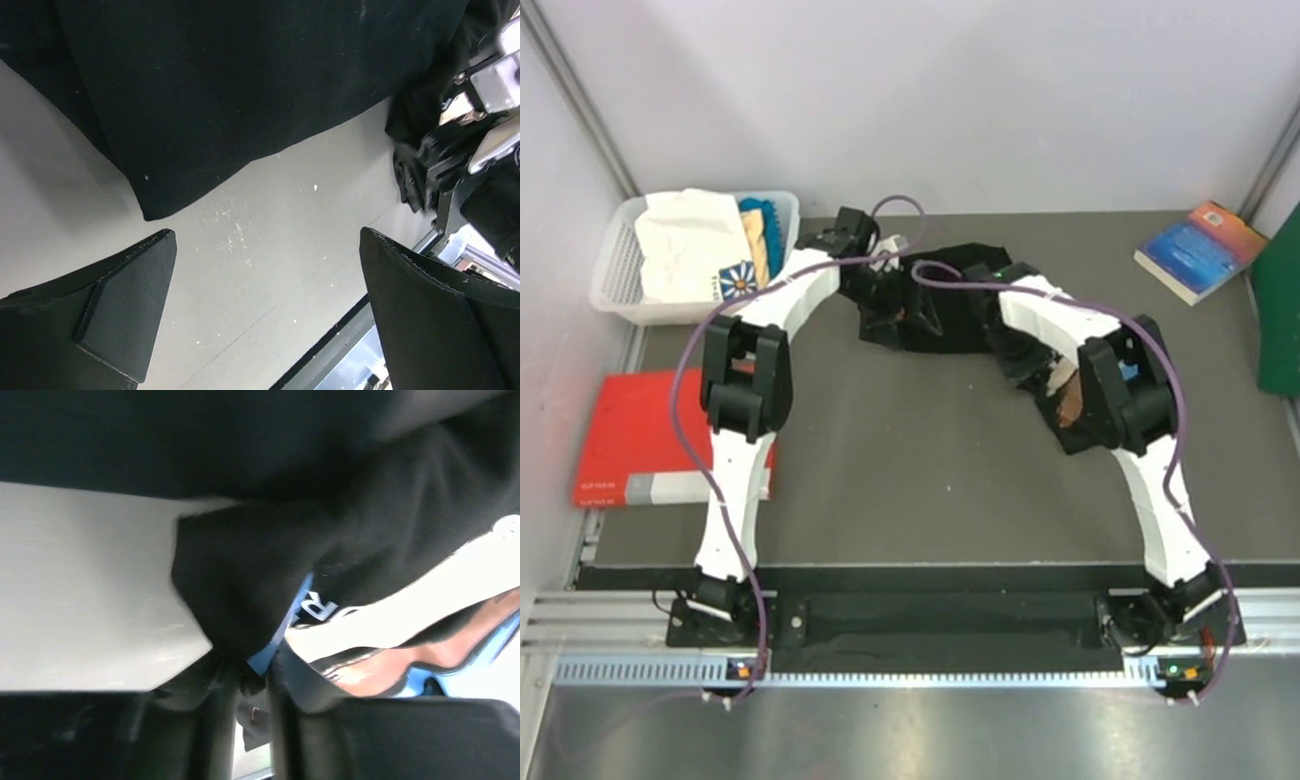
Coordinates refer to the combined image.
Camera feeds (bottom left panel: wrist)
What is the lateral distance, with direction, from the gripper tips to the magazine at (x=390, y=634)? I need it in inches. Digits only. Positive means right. 2.8
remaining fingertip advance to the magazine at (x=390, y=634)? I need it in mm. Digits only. 6
